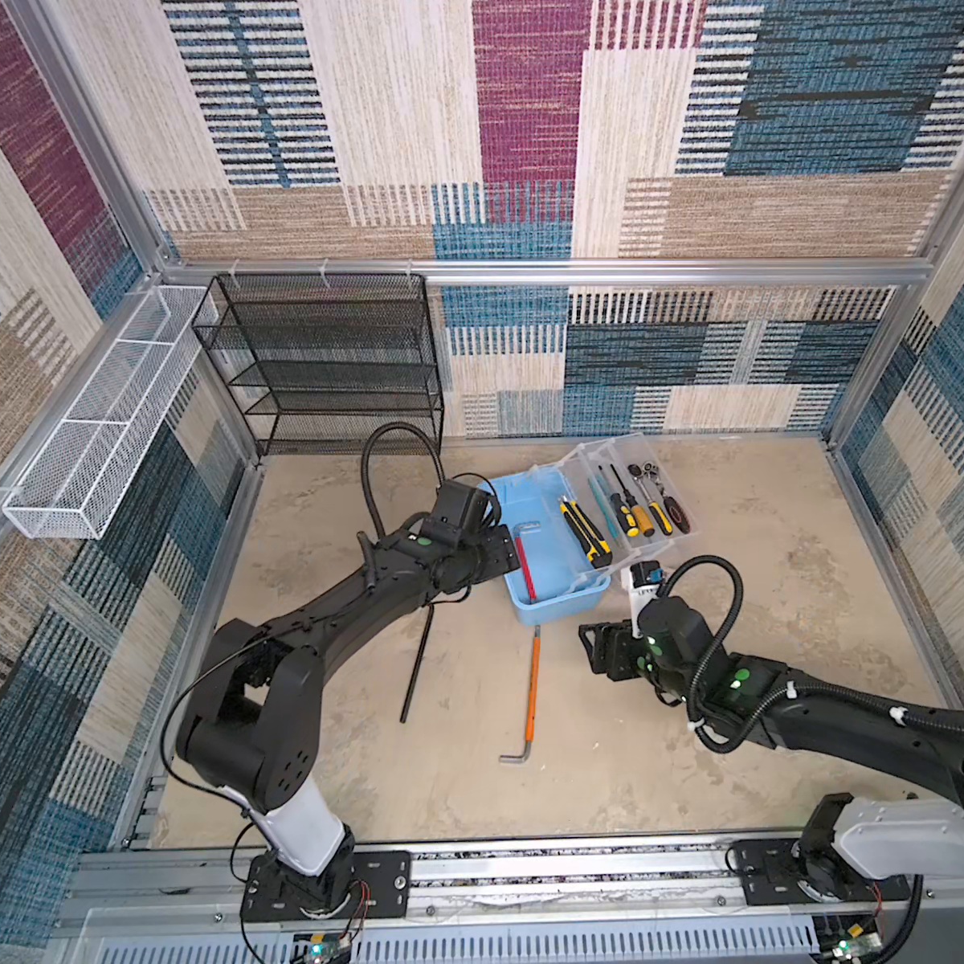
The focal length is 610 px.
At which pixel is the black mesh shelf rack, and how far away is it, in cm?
(316, 363), 112.0 cm
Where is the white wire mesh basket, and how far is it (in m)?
(79, 474), 0.728 m
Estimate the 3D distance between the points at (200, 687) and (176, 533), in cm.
62.8
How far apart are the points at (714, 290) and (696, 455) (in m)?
0.32
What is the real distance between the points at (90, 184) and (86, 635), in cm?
60.5
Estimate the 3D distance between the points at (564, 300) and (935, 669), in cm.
84.8
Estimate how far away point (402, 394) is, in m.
1.18
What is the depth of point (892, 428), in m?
1.09
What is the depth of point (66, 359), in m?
0.78
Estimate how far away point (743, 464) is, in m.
1.21
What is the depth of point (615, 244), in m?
0.96
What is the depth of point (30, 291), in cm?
71.7
